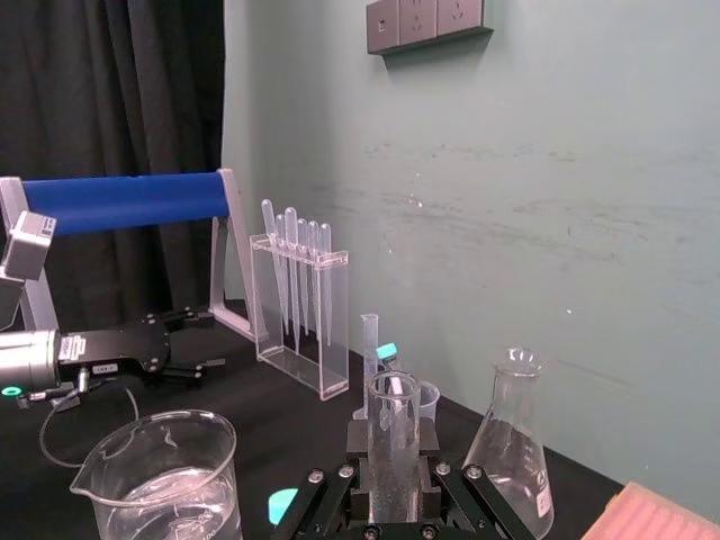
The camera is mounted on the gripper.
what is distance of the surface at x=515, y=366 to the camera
Roughly 13.4 inches from the viewpoint.
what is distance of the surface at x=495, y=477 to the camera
Roughly 14.0 inches from the viewpoint.
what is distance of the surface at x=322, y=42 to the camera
Roughly 39.7 inches from the viewpoint.
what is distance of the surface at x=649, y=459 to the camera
Roughly 25.3 inches from the viewpoint.
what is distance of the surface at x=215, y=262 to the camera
Roughly 30.9 inches from the viewpoint.
